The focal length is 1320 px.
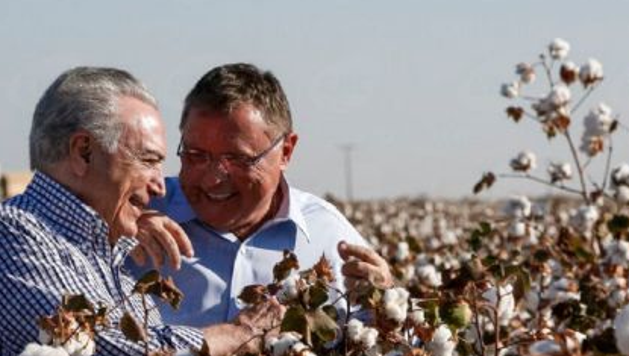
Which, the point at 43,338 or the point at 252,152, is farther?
the point at 252,152

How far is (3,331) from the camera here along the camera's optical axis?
2605 millimetres

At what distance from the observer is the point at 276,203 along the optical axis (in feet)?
12.4

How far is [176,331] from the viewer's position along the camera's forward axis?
8.30ft

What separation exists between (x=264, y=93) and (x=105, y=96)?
75 centimetres

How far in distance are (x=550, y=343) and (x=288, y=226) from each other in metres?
2.25

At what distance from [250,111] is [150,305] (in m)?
1.03

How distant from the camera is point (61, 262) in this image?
2.70 metres

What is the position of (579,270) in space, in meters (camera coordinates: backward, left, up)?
(-5.12, -1.03, -0.36)

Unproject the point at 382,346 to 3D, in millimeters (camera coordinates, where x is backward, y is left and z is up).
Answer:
(-2484, -129, -318)

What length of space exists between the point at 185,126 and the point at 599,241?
2.42m

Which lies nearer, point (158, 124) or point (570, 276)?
point (158, 124)

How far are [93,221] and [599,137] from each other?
10.2ft

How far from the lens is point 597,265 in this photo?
511 cm

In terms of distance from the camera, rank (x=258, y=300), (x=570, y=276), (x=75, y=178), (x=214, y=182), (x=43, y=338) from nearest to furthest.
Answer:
1. (x=43, y=338)
2. (x=258, y=300)
3. (x=75, y=178)
4. (x=214, y=182)
5. (x=570, y=276)

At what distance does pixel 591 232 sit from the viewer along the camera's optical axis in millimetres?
5696

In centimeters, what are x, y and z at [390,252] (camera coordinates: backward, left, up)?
(-669, -39, -38)

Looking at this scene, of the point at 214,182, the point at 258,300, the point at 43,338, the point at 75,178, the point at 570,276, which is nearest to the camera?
the point at 43,338

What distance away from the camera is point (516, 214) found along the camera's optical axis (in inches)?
232

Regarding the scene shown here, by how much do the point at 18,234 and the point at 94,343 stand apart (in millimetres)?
418

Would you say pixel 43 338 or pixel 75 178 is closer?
pixel 43 338

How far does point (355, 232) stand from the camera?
3.89 meters

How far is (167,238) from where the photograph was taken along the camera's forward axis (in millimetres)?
3112
